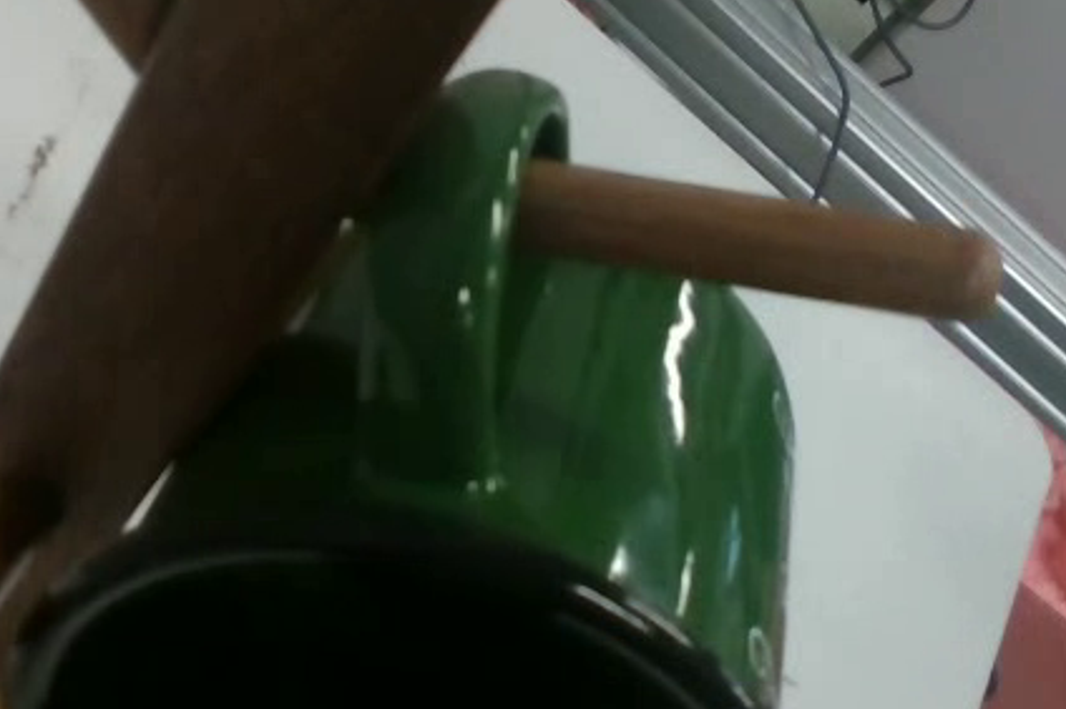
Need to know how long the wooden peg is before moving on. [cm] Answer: around 4.7 cm
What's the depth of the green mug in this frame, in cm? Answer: around 16.9 cm
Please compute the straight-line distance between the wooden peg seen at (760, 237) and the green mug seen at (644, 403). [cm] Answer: around 2.7 cm
